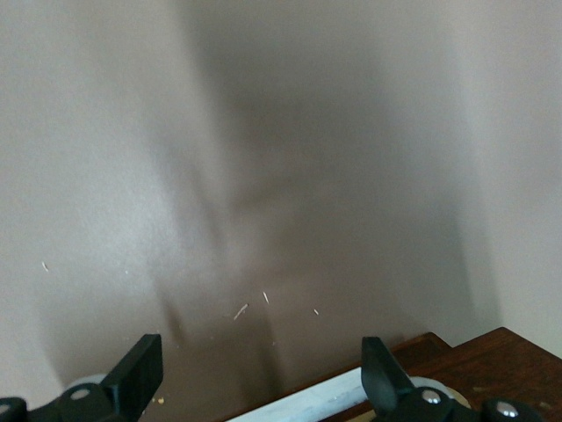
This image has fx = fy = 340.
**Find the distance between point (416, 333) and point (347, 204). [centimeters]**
Best guess: 14.6 cm.

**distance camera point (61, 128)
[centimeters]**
About 23.5 cm from the camera.

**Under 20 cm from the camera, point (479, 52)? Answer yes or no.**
no

